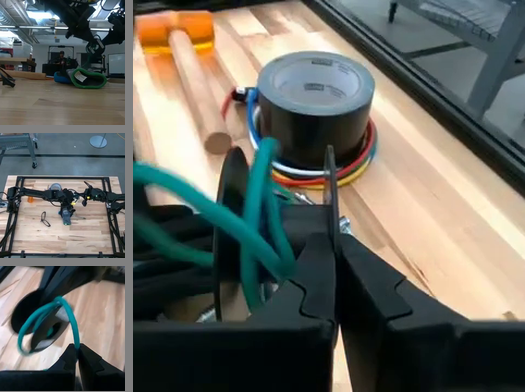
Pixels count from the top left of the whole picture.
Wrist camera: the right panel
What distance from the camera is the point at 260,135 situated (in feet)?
1.136

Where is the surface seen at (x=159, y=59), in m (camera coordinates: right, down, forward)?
(-0.232, -0.187, 0.458)

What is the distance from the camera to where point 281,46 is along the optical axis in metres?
0.504

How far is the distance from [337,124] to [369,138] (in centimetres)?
6.7

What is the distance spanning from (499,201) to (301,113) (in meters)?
0.200

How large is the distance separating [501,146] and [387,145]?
0.114 meters

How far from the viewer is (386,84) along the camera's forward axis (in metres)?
0.454

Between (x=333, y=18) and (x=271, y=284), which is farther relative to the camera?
(x=333, y=18)

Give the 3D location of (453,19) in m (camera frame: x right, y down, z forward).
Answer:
(0.475, -0.680, 1.385)

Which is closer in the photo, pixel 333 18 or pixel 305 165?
pixel 305 165

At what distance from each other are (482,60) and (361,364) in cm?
242.9

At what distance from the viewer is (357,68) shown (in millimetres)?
334

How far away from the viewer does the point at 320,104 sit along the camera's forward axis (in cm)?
29.8

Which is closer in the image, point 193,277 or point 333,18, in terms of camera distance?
point 193,277

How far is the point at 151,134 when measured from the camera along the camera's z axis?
35.9 centimetres

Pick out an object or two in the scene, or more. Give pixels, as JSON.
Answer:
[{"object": "spool", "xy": [235, 245]}]

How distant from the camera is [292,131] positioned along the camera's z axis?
30.2 cm

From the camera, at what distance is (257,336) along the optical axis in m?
0.034
